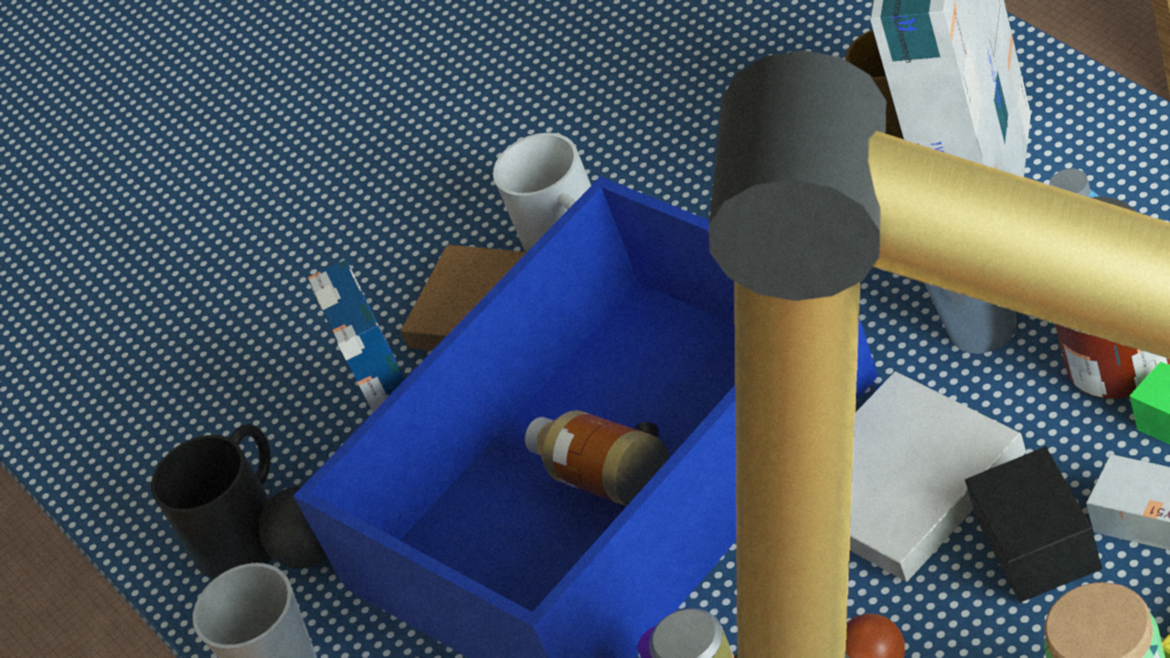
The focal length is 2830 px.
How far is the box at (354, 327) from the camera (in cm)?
229.6
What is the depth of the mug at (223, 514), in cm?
232.3
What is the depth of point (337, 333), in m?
2.24
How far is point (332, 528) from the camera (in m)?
2.19
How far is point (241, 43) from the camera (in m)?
2.80
